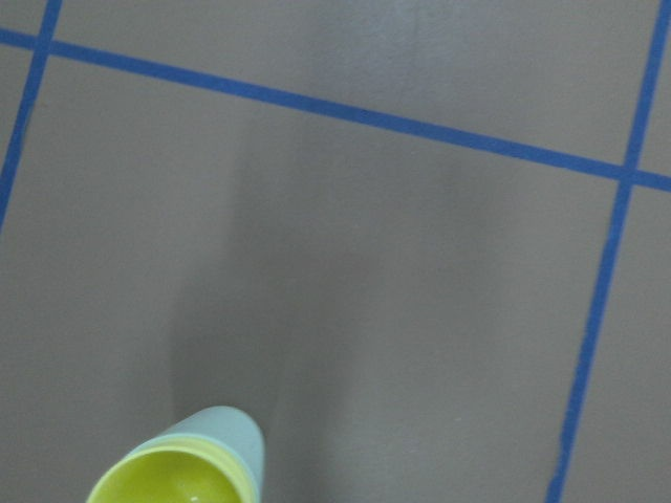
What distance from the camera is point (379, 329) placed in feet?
1.056

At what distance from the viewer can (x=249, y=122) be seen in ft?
1.063

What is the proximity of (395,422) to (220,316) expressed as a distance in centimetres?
13.6

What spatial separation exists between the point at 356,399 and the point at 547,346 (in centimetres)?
13.2

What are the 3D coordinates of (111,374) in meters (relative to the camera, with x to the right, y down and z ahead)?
(-0.148, 0.083, 0.319)

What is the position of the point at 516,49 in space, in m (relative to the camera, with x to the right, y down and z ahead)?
(0.122, -0.135, 0.326)

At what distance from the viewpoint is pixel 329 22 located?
1.068ft

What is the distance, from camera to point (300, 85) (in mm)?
325

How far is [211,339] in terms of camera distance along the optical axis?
0.320m

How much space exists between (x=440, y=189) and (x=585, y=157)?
10.0 centimetres

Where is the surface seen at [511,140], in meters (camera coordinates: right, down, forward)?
(0.118, -0.073, 0.326)

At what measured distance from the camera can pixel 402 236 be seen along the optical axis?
0.324 m

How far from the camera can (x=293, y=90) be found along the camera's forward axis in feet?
1.066

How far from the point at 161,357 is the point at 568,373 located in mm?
271

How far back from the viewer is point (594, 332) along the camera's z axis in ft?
1.062

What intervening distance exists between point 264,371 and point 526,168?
0.728 feet

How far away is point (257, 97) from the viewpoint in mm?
324

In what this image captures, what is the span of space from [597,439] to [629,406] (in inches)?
1.24
